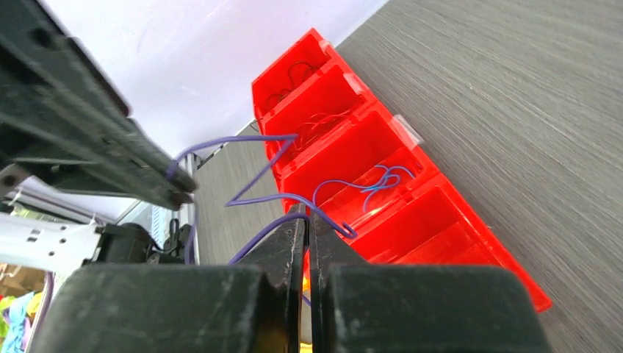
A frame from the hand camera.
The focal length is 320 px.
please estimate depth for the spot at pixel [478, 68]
approx. 15.5 inches
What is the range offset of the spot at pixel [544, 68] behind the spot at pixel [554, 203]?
approx. 2.5 inches
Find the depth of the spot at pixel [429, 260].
approx. 12.4 inches
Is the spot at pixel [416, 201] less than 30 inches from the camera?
yes
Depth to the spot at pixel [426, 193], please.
approx. 10.6 inches
